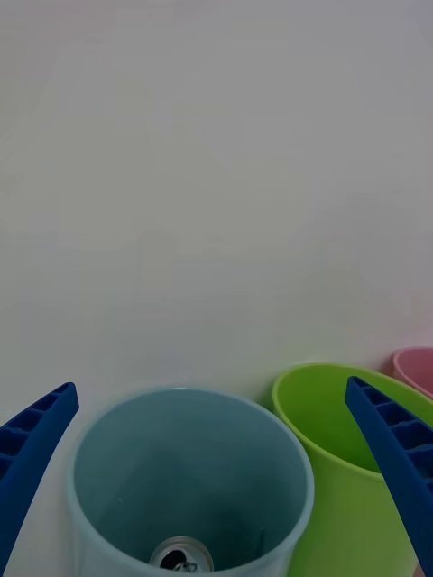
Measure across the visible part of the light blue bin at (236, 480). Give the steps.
Real span ≈ 15.7 cm
Edges: (67, 482), (312, 482)
Apparent span = 312 − 67 = 245 px
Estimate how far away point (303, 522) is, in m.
0.205
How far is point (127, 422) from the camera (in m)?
0.295
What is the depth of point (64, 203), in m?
0.246
